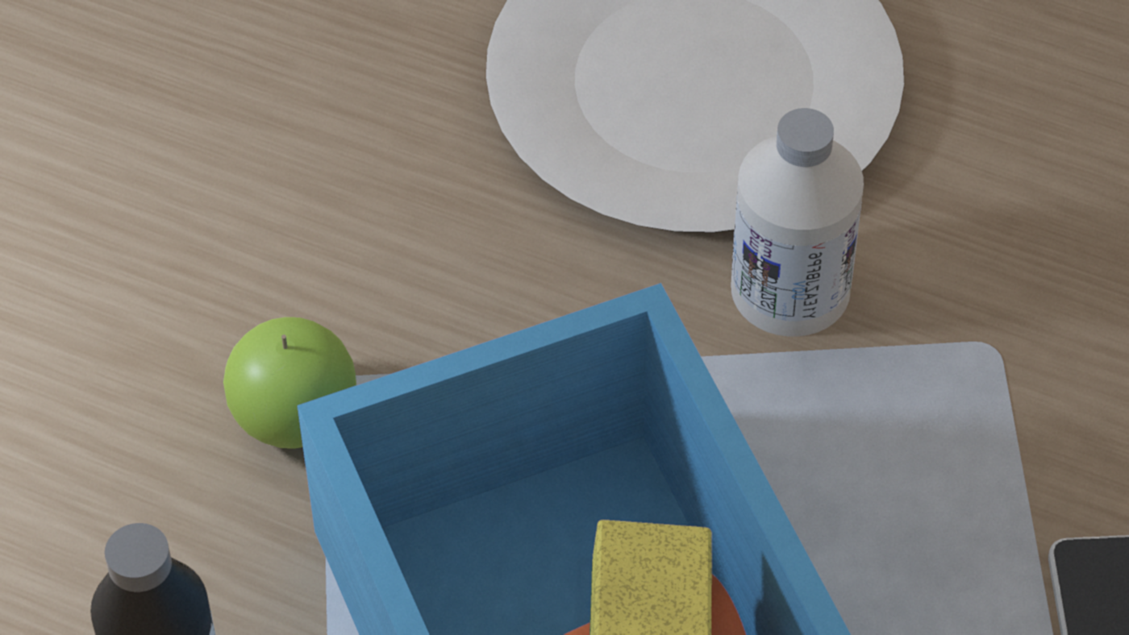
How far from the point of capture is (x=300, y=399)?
5.243 ft

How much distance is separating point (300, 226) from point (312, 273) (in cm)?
3.5

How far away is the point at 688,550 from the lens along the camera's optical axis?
4.830ft

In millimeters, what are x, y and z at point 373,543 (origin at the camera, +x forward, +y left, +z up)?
(1469, 93, -111)

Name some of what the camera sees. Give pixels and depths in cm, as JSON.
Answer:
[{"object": "plate", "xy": [683, 94], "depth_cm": 178.9}]

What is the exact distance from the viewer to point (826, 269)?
1.645m

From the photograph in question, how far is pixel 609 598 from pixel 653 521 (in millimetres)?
168

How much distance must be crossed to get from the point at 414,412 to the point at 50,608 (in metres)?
0.227

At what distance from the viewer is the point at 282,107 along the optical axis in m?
1.790

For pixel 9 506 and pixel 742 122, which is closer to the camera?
pixel 9 506

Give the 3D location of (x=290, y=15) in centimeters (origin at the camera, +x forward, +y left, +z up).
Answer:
(183.2, 16.7, 18.4)

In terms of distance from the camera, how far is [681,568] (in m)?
1.465

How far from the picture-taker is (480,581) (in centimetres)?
159.2

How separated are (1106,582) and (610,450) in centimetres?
27.5

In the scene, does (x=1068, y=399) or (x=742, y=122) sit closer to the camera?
(x=1068, y=399)

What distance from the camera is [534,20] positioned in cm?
181.2

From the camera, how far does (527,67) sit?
179.2cm

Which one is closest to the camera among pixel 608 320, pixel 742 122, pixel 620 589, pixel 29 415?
pixel 620 589
